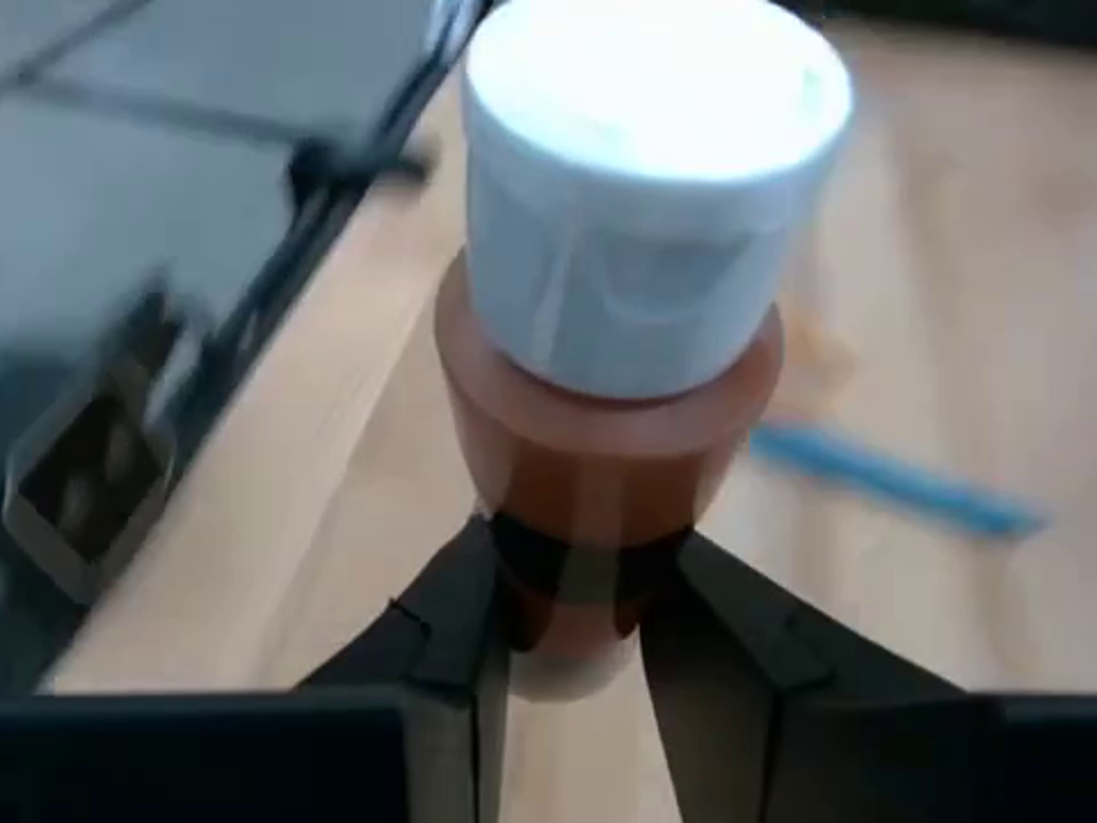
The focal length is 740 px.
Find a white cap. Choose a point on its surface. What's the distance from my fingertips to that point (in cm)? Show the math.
Where the fingertips would meet: pixel (569, 542), depth ~ 10.9 cm
White cap: pixel (659, 106), depth ~ 4.7 cm
Forward = object depth - fingertip depth = 4.7 - 10.9 = -6.2 cm
Right of the fingertips ~ 0.0 cm
Down from the fingertips ~ -3.8 cm
Total distance = sqrt(forward**2 + right**2 + down**2) = sqrt((-6.2)**2 + 0.0**2 + (-3.8)**2) = 7.3 cm
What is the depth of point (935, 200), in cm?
32.3
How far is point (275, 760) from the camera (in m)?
0.035
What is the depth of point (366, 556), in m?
0.202
